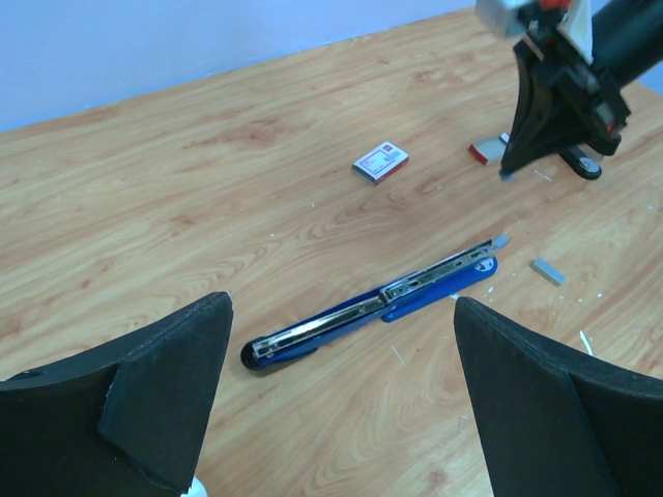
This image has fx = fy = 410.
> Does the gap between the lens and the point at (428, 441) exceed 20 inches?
no
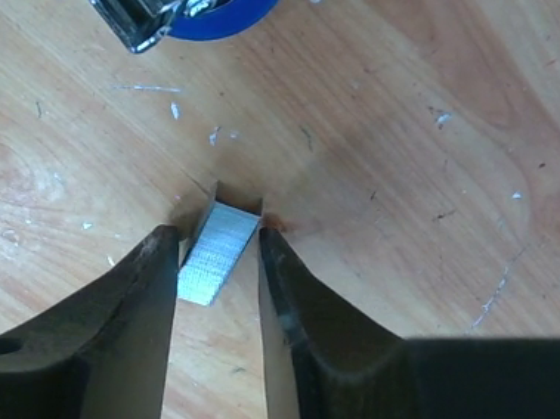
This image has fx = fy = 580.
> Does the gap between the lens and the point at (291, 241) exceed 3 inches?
yes
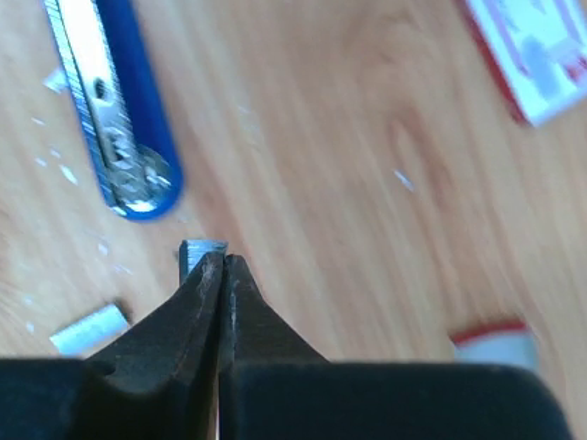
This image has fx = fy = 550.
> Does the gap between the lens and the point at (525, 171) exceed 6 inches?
yes
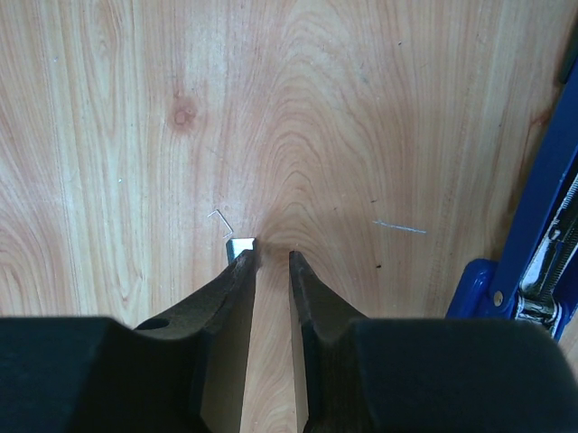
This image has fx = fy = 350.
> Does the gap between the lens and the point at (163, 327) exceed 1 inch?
yes
